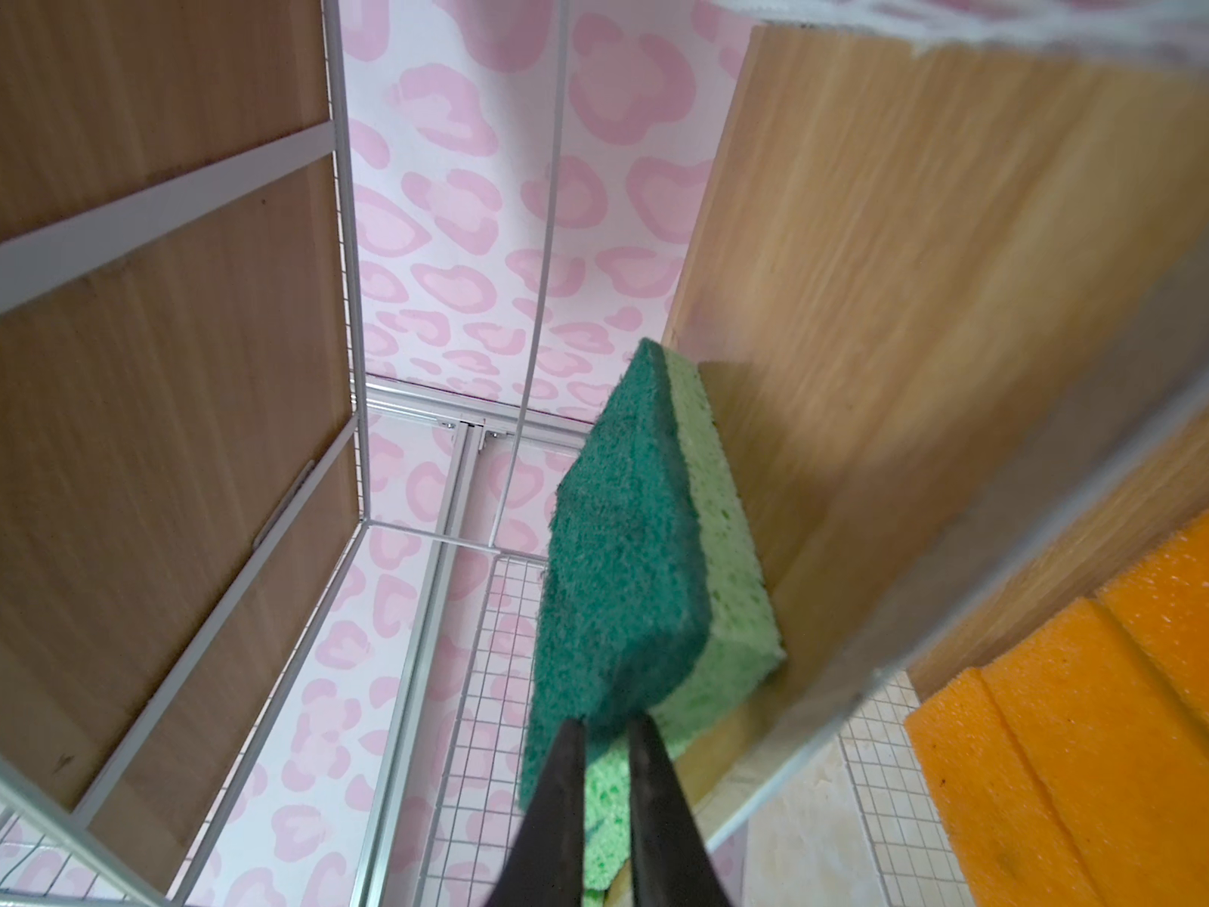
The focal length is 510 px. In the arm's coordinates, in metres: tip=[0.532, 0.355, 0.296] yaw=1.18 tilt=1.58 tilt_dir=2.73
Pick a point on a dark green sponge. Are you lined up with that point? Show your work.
Dark green sponge: pixel (634, 659)
Where the gripper would land if lowered straight down: (741, 770)
Gap right in the picture ≈ 0.018 m (measured in the arm's xy plane; from this camera angle, the point appears left of the landing spot)
Gap up in the picture ≈ 0.003 m
Picture right, in the arm's axes = (cos(yaw), sin(yaw)) = (cos(1.18), sin(1.18)) = (0.381, 0.925)
Picture up, in the arm's axes = (-sin(yaw), cos(yaw)) = (-0.925, 0.381)
Move = gap right × picture right + gap up × picture up = 0.018 × (0.381, 0.925) + 0.003 × (-0.925, 0.381) = (0.004, 0.018) m
New position = tip + move = (0.532, 0.355) + (0.004, 0.018) = (0.536, 0.373) m
Length of the move = √(0.004² + 0.018²) = 0.018 m
Lined up (within 0.02 m)? 0.018 < 0.02, so yes
